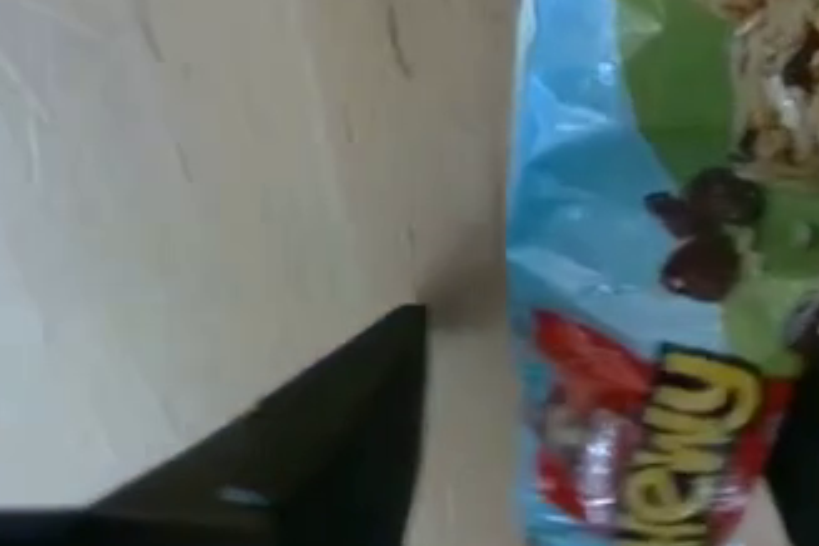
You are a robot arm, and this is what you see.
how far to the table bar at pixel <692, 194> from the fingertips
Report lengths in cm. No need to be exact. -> Distance from the claw tips to the table bar at pixel <692, 194> is estimated at 4 cm.
